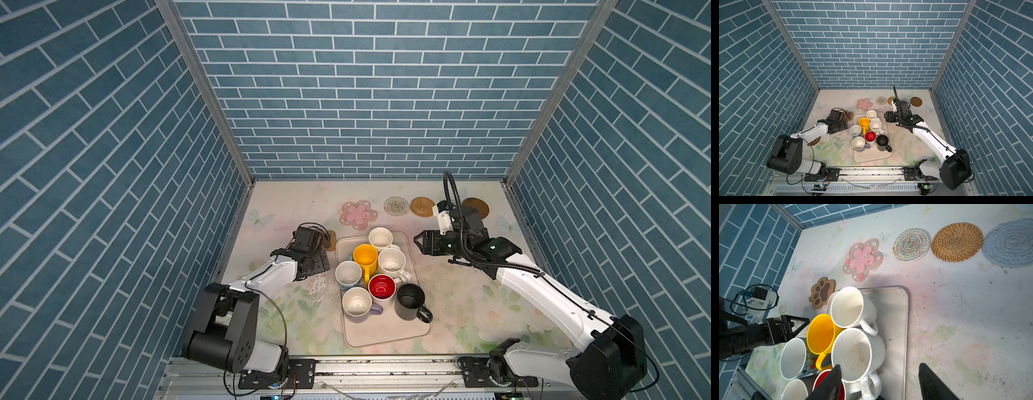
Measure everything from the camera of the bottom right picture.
Is the blue knit at pixel (1007, 242) to your left, gripper-wise? Reply YES or NO. NO
The blue knit at pixel (1007, 242): how far above or below the gripper axis, as the wrist camera sees it? (Unit: m) Leave out the unit. Positive means down. -0.096
In gripper-forward terms, how far away is the blue knit at pixel (1007, 242) from the tips? (Unit: m) Leave out the unit. 0.204
